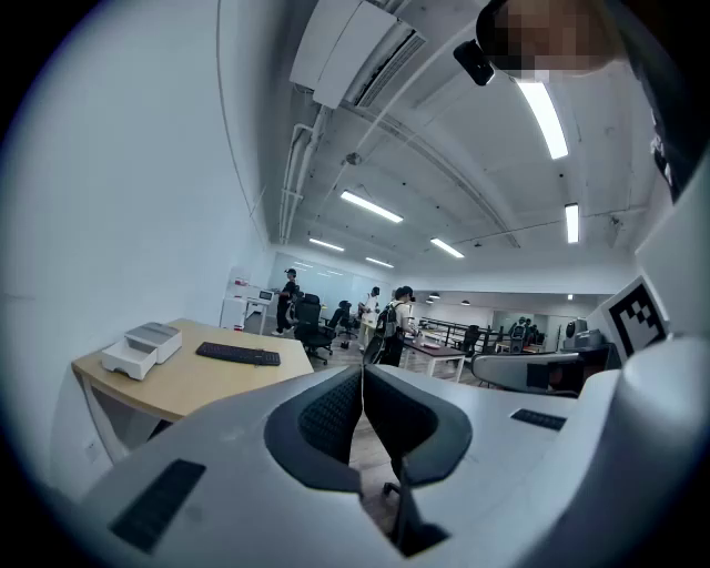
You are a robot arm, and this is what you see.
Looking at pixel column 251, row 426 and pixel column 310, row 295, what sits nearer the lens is pixel column 251, row 426.
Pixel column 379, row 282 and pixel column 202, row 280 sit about 5.30 m from each other.
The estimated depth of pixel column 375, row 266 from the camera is 5.87 m.
